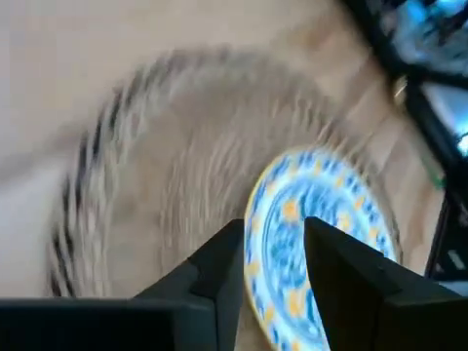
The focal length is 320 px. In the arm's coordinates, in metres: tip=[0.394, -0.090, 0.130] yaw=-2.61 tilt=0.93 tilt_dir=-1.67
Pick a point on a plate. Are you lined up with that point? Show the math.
Plate: pixel (309, 185)
Spot straight below the gripper: (136, 263)
Gap right in the image ≈ 0.155 m
Gap up in the image ≈ 0.082 m
Image right, in the arm's axes = (cos(yaw), sin(yaw)) = (cos(-2.61), sin(-2.61)) = (-0.862, -0.507)
Image up, in the arm's axes = (-sin(yaw), cos(yaw)) = (0.507, -0.862)
Move = gap right × image right + gap up × image up = 0.155 × (-0.862, -0.507) + 0.082 × (0.507, -0.862) = (-0.092, -0.149) m
New position = tip + move = (0.394, -0.090) + (-0.092, -0.149) = (0.302, -0.239) m
Distance to move = √((-0.092)² + (-0.149)²) = 0.175 m
Lined up (within 0.02 m)? 0.175 ≥ 0.02, so no
